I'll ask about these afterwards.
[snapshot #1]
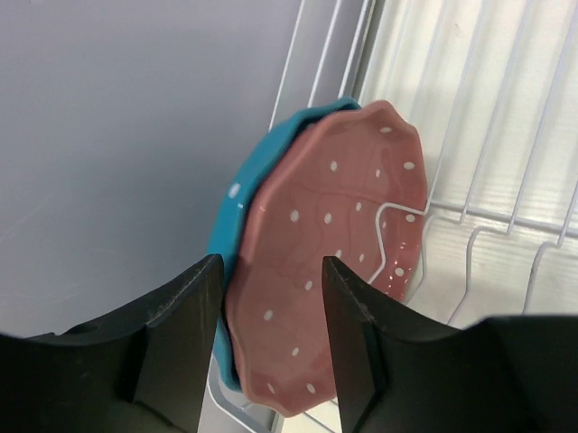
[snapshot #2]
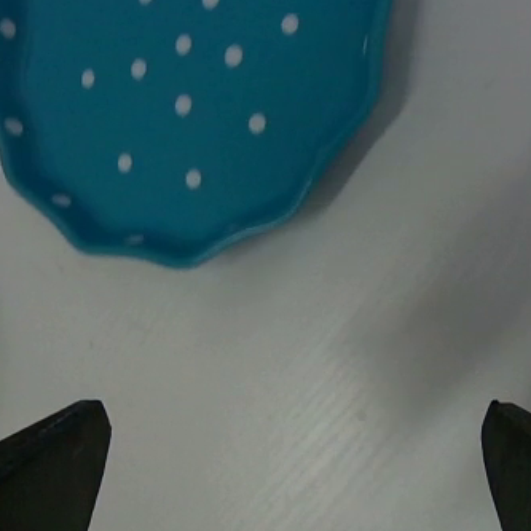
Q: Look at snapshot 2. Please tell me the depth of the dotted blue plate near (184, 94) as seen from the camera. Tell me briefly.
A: 10.9 inches from the camera.
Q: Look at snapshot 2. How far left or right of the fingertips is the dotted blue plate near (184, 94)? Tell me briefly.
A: Approximately 1.9 inches left.
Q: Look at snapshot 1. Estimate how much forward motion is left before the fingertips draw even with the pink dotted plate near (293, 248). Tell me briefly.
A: Approximately 1.0 inches.
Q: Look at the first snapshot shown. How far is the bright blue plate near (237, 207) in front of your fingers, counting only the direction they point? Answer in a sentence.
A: It's 0.8 inches.
